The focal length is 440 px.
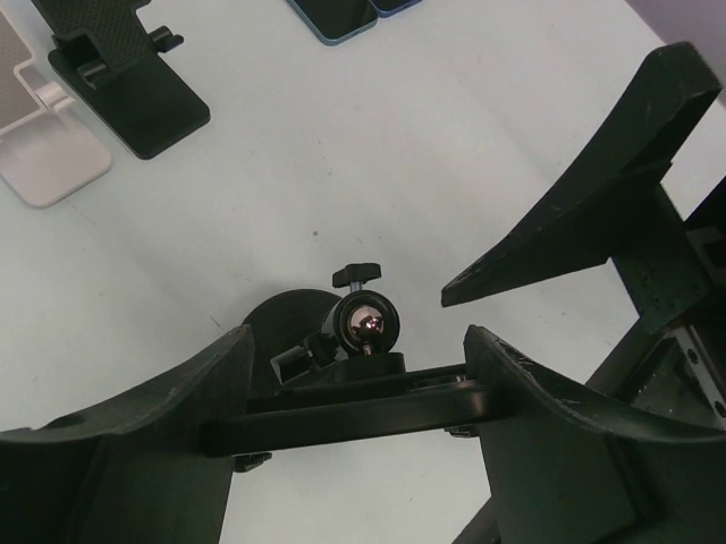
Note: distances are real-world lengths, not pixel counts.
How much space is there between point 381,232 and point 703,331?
24.9cm

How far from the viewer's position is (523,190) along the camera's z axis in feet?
1.410

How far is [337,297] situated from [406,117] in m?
0.193

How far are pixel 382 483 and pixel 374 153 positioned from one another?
27.3 cm

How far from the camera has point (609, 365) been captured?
1.310 feet

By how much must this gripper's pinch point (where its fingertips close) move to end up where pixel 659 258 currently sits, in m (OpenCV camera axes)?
(0.113, -0.024, 0.018)

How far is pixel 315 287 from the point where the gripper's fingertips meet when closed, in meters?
0.205

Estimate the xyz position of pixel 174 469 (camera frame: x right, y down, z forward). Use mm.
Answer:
(-38, 39, 87)

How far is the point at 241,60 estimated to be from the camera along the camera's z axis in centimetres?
39.1

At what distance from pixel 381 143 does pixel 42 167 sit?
0.266m

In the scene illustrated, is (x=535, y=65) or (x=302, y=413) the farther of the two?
(x=535, y=65)

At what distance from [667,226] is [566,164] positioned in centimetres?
32.4

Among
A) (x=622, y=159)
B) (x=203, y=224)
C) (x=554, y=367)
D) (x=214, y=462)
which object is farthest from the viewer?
(x=554, y=367)

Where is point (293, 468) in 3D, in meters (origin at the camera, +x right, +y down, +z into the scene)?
(-0.052, 0.135, 0.309)

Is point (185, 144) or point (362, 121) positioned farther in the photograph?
point (362, 121)

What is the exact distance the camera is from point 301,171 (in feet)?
1.232

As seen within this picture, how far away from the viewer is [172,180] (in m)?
0.345

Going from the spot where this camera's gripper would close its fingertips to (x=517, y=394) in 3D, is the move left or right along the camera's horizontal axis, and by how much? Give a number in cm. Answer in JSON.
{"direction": "right", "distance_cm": 3.5}

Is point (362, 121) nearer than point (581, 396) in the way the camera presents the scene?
No

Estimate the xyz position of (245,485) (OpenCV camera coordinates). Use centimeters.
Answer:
(-8.2, 14.2, 29.8)

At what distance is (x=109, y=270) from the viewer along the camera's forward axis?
315 millimetres

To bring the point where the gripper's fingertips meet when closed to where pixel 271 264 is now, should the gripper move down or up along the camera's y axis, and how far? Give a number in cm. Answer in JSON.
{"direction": "up", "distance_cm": 2.6}

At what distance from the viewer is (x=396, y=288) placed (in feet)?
1.206

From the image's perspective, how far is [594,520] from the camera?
2.60 inches

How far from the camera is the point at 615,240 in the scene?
18.8 cm

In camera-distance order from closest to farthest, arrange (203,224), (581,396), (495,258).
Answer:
1. (581,396)
2. (495,258)
3. (203,224)

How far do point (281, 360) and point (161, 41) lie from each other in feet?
0.855
